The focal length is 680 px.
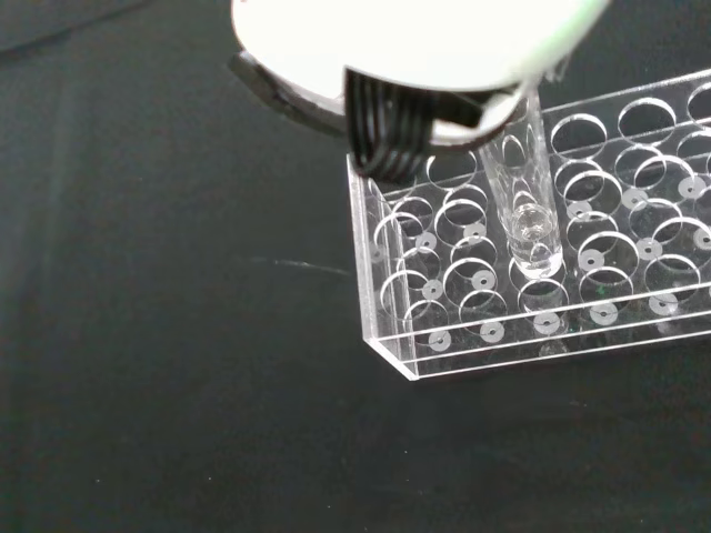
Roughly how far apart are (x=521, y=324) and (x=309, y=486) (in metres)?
0.120

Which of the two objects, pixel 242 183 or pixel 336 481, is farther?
pixel 242 183

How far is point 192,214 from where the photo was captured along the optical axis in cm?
38.3

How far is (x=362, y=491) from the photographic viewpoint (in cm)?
30.1

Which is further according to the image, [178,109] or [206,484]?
[178,109]

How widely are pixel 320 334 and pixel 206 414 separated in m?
0.069

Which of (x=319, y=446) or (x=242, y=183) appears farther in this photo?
(x=242, y=183)

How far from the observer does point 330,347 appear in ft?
1.082

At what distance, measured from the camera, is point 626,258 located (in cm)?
29.8

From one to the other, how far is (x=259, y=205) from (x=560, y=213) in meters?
0.158

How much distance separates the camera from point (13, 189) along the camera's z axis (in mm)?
432

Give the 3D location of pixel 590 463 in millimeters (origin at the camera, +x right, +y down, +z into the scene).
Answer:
(94, 80, 278)

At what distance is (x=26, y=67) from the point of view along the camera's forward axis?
1.540 feet

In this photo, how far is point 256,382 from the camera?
13.20 inches

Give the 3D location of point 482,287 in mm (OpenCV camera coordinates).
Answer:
(57, 9, 311)

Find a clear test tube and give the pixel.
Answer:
(524, 204)

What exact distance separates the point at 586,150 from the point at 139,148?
256mm

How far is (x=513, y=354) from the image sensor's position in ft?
0.985
